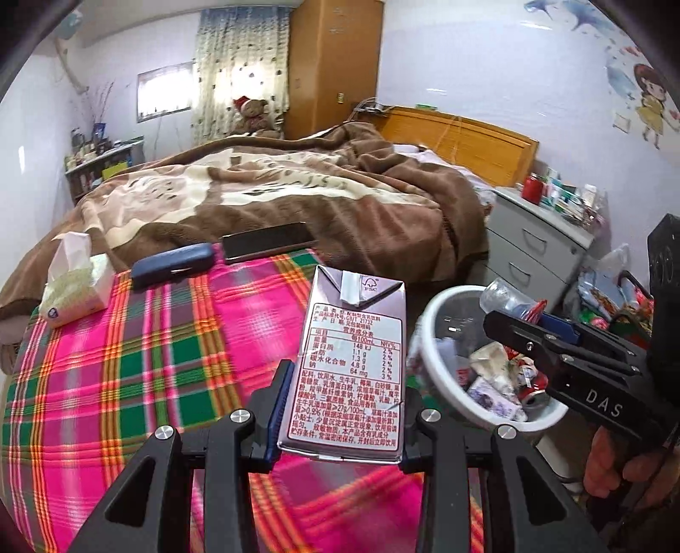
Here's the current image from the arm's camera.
* **grip width for the upright pale purple drink carton at (x=352, y=357) (centimeters):** 3.5
* **the brown blanket at (x=340, y=204) vs the plaid sheet at (x=127, y=361) nearer:** plaid sheet
* **depth of the dark phone at (x=267, y=244) (centimeters):** 40.4
* **the blue case at (x=172, y=266) depth from viewpoint (centimeters):** 32.6
* **shallower of the upright pale purple drink carton at (x=352, y=357) and the white trash bin at (x=495, y=420):** upright pale purple drink carton
* **depth at the grey drawer cabinet at (x=531, y=251) (centimeters):** 68.8
